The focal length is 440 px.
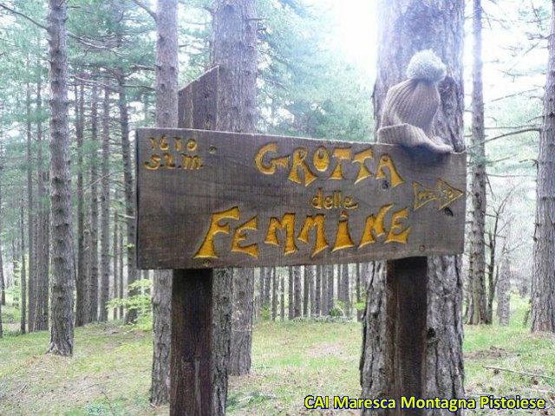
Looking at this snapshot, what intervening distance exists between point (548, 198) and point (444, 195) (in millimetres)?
6019

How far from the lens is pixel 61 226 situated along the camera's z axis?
771 centimetres

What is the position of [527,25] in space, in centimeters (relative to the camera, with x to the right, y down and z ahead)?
(550, -401, 973)

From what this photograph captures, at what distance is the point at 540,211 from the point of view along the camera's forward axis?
22.9ft

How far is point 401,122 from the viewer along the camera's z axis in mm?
1956

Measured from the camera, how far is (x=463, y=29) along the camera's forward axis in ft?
9.24

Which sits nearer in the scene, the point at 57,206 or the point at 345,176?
the point at 345,176

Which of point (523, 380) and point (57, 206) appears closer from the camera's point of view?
point (523, 380)

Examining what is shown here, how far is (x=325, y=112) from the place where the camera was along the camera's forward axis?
11.7m

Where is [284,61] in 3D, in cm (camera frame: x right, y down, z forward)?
(17, -341, 1034)

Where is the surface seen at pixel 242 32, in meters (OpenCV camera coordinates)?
(-0.42, -2.10, 5.29)

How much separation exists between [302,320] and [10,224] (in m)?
15.8

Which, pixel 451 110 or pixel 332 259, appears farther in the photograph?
pixel 451 110

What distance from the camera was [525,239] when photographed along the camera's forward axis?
733 inches

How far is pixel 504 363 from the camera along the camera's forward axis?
16.0 ft

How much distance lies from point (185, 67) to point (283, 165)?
36.8 ft

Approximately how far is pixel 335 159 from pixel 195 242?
0.64 m

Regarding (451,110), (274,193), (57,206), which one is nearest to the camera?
(274,193)

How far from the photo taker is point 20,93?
1501 centimetres

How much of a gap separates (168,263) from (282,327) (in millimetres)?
11194

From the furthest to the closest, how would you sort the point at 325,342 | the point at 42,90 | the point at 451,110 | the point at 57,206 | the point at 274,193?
1. the point at 42,90
2. the point at 325,342
3. the point at 57,206
4. the point at 451,110
5. the point at 274,193

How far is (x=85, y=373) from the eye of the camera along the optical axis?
6559 millimetres

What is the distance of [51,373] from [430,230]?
21.7 feet
